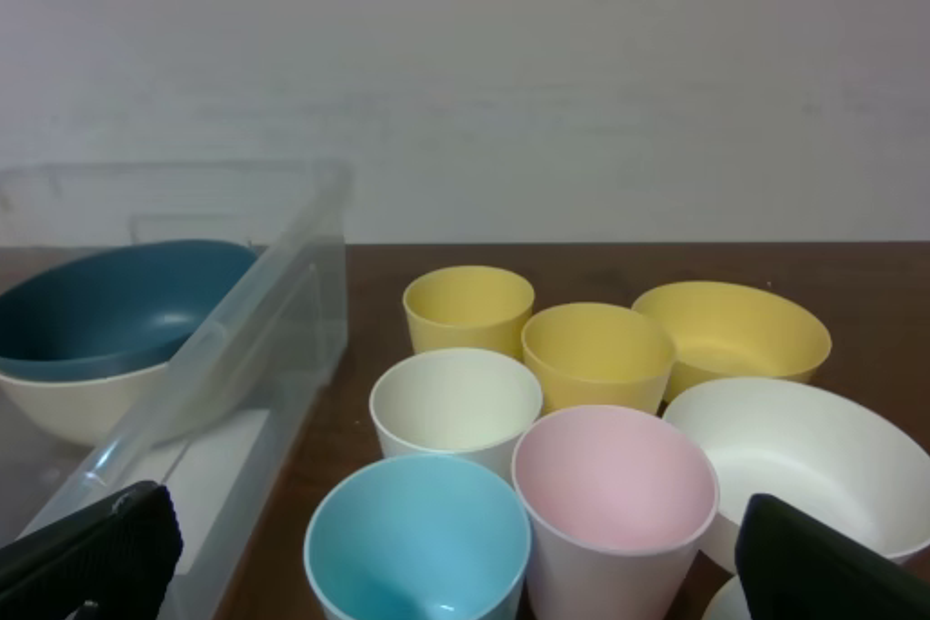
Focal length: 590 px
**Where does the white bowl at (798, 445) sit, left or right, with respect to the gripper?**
right

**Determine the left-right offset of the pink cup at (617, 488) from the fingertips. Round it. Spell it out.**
seven centimetres right

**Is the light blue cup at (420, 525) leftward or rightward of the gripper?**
left

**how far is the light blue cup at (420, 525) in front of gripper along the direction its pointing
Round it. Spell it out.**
twelve centimetres

